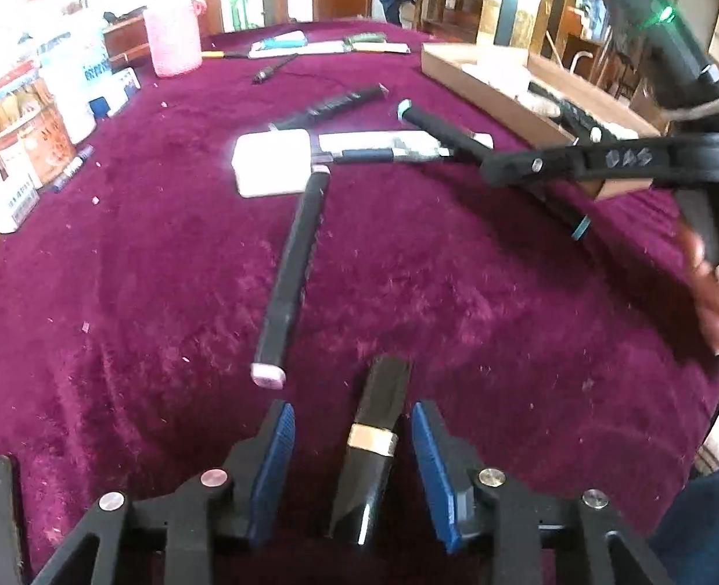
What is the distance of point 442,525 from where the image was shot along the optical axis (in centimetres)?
6.6

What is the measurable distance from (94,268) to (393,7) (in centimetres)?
347.5

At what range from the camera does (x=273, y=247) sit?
0.194 m

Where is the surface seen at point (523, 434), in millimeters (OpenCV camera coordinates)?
(71, 60, 134)

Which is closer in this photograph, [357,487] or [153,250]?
[357,487]

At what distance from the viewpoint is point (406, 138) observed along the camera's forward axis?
256mm

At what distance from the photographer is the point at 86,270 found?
180mm

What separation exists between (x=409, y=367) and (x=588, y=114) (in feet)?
1.300

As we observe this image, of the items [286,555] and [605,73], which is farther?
[605,73]

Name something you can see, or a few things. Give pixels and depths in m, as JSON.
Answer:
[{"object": "pink marker", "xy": [292, 271], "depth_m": 0.168}, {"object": "black tube", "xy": [370, 452], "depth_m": 0.115}, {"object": "white adapter", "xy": [272, 161], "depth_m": 0.210}]

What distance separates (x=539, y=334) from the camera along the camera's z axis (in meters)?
0.166

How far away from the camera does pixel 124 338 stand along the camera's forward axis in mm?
153

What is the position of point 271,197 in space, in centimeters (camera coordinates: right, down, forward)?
(-5.7, -6.2, 22.2)

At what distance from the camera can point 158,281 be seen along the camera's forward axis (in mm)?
176

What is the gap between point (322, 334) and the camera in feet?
0.530

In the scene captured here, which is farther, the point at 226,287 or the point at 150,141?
the point at 150,141

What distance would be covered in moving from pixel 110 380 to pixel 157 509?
10.5 cm

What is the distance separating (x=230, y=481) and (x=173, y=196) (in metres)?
0.213
